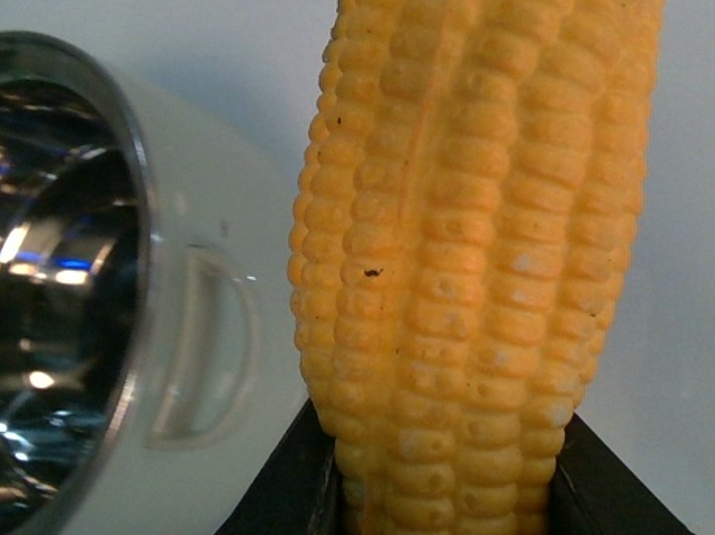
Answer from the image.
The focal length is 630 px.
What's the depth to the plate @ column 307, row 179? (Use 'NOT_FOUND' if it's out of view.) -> NOT_FOUND
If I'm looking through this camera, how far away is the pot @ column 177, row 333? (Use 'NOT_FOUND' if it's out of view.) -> about 0.227 m
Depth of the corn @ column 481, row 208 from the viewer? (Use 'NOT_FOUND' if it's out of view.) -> about 0.069 m
